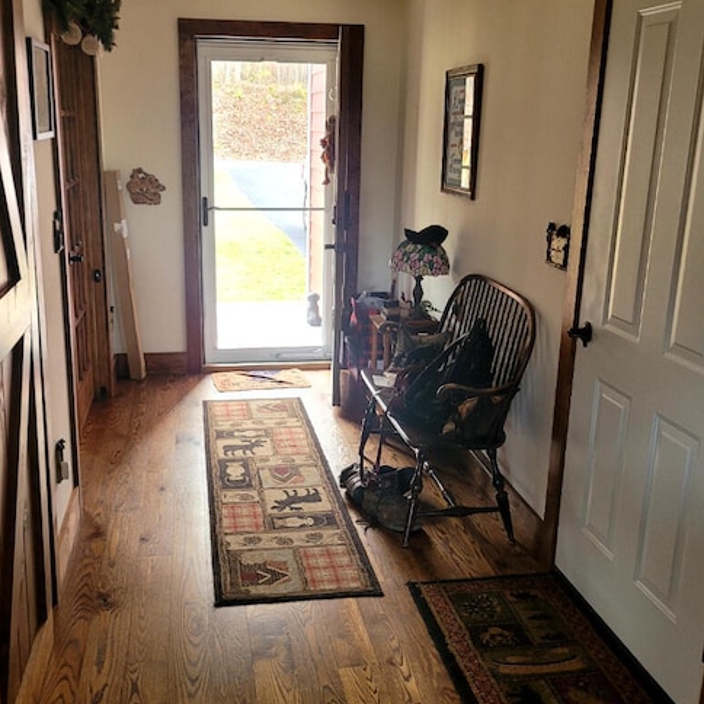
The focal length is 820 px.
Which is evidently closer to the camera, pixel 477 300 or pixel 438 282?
pixel 477 300

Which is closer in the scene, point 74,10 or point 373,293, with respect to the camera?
point 74,10

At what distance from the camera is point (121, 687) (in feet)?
7.40

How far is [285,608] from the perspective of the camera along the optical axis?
2680 millimetres

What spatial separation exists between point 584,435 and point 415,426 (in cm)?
68

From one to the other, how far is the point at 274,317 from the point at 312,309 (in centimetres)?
25

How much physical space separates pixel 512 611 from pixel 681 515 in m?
0.74

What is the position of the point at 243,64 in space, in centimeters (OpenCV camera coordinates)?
(-64, -170, 487)

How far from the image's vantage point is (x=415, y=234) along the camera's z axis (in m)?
3.91

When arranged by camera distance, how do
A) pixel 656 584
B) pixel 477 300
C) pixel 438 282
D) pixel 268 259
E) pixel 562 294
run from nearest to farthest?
pixel 656 584
pixel 562 294
pixel 477 300
pixel 438 282
pixel 268 259

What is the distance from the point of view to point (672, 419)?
2.19m

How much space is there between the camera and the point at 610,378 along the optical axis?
2.52 meters

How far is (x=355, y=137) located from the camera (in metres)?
4.78

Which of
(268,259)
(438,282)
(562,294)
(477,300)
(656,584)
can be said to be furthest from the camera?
(268,259)

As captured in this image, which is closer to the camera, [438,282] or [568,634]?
[568,634]

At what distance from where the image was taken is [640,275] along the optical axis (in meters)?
2.35

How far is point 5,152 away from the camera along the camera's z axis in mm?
1954

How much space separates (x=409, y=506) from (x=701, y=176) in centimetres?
169

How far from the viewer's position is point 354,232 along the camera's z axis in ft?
16.5

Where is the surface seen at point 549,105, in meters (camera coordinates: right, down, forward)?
(0.70, -0.88, 2.96)

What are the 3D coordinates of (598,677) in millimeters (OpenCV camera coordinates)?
(703, 928, 2367)

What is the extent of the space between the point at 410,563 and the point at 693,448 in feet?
3.98

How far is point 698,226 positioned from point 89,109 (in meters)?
3.39
